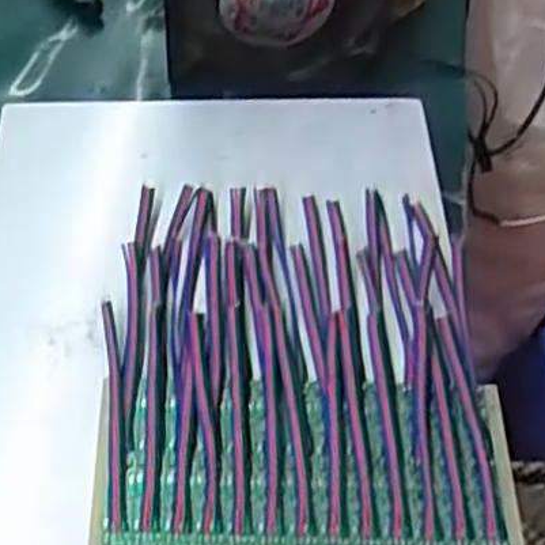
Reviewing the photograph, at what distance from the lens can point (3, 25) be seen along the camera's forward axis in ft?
1.778

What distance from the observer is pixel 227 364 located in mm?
387

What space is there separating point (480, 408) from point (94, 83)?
0.292 meters

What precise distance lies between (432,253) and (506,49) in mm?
420

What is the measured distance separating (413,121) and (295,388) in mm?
174

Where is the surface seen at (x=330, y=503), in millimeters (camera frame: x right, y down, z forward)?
(23, 91, 361)

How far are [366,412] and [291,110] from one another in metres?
0.172

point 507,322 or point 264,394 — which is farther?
point 507,322

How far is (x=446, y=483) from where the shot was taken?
1.207 feet

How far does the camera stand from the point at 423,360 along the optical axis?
39.0 cm

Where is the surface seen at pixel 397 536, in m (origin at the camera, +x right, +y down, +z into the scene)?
(0.048, 0.101, 0.355)

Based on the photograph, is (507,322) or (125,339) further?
(507,322)

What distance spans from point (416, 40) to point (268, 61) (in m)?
0.099

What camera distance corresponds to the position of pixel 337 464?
14.54 inches

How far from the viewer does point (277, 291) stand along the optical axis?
0.403 m

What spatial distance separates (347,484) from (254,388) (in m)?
0.054

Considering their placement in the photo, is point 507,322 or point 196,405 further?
point 507,322

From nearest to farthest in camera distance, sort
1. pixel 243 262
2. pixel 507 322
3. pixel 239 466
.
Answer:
pixel 239 466 → pixel 243 262 → pixel 507 322

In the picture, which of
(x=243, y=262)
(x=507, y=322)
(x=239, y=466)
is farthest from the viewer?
(x=507, y=322)

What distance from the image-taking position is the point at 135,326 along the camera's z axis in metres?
0.392

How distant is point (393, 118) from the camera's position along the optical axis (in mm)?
481

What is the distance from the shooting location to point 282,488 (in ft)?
1.187

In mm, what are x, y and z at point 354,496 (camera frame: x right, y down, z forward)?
(32, 89, 363)
